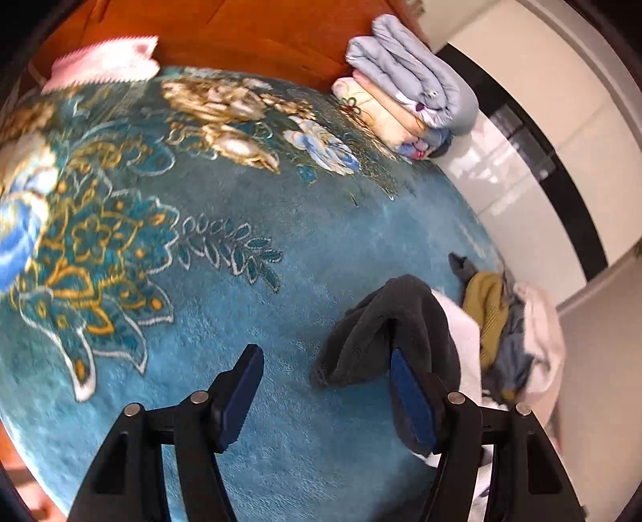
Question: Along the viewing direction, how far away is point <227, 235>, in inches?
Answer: 7.9 in

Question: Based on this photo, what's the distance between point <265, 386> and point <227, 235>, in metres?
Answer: 0.130 m

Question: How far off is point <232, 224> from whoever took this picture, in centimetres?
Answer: 21.2 cm

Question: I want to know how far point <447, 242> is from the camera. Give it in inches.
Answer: 23.2 in

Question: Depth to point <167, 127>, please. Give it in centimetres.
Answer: 22.0 cm

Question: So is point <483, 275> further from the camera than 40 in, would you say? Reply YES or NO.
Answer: NO

